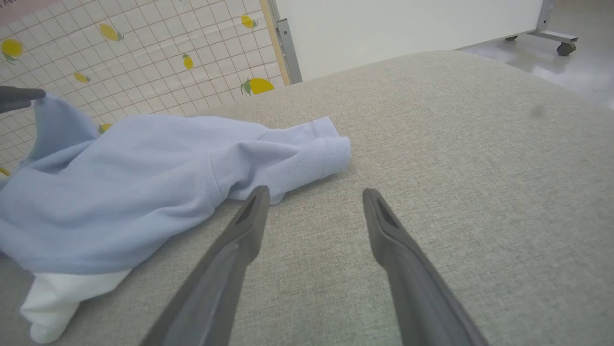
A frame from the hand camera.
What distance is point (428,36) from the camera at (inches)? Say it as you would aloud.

Forty inches

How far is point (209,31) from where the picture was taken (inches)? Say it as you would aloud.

Twenty-nine inches

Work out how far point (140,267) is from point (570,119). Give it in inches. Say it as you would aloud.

Fourteen inches

